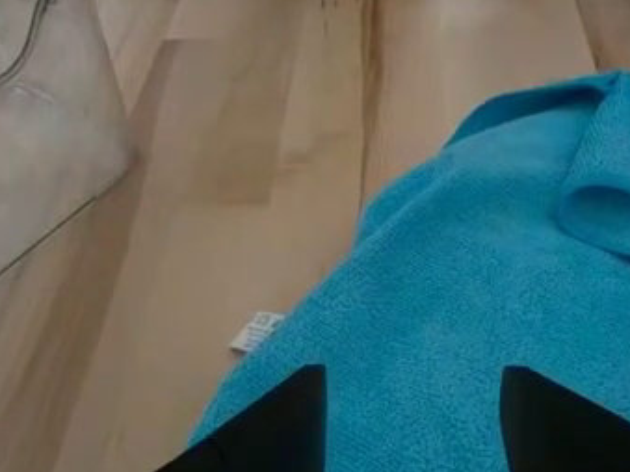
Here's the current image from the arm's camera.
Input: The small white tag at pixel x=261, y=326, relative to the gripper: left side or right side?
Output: Relative to the end effector, the small white tag at pixel x=261, y=326 falls on the left.
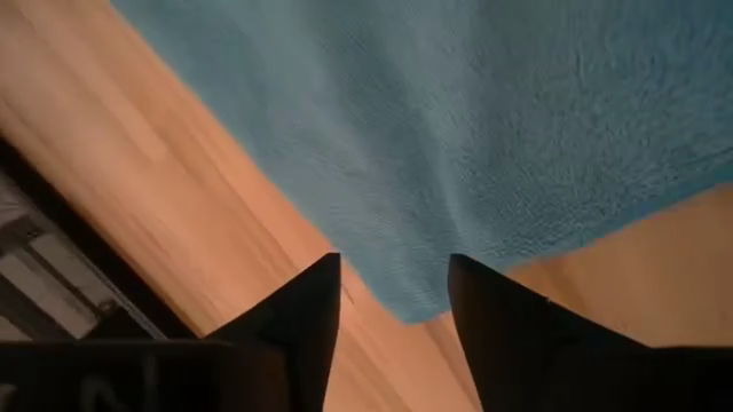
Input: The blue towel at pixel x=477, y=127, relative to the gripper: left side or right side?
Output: Relative to the end effector, the blue towel falls on the right.
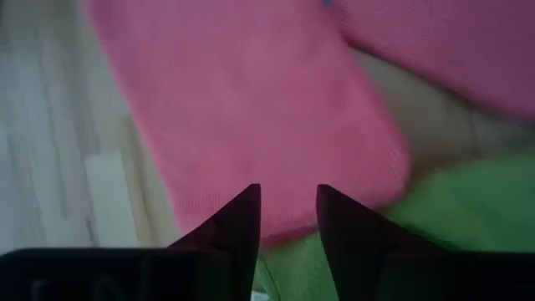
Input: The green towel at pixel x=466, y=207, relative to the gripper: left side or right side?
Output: Relative to the end effector, the green towel at pixel x=466, y=207 falls on the right.
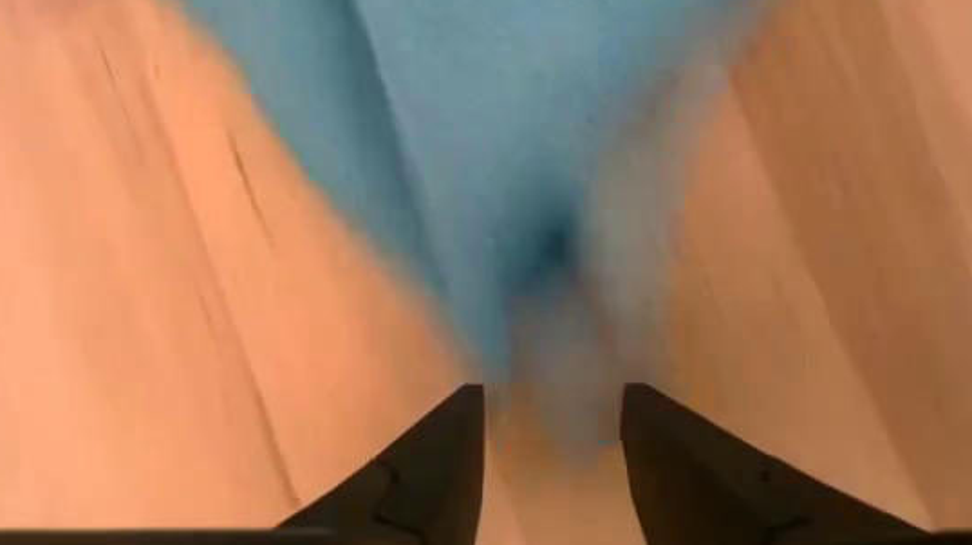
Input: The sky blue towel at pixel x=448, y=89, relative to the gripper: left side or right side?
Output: Relative to the end effector, the sky blue towel falls on the left.
